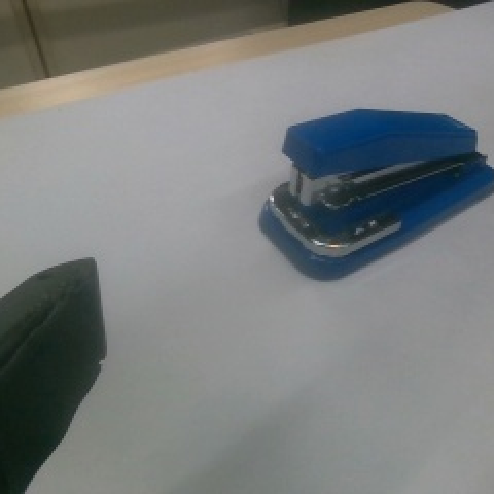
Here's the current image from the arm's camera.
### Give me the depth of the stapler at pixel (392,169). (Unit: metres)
~0.216 m

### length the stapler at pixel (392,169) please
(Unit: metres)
~0.113 m

